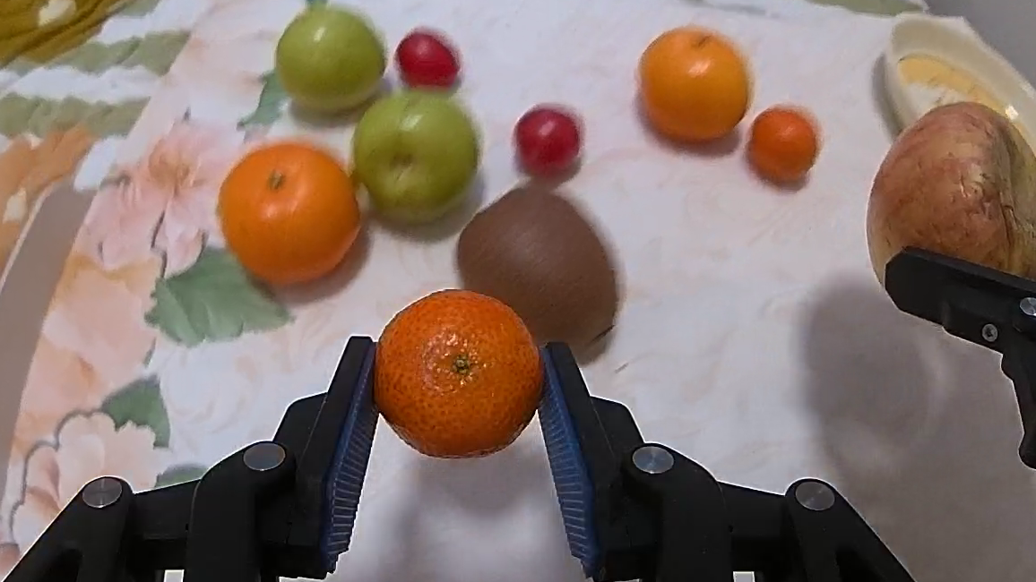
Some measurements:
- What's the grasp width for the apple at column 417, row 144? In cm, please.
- My estimate is 4.9 cm.
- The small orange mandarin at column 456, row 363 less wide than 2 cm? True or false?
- False.
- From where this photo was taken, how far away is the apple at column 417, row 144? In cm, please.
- 20.7 cm from the camera.
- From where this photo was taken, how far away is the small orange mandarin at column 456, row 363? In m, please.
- About 0.098 m from the camera.
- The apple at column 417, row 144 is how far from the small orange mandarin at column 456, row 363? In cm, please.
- Best guess: 12.2 cm.
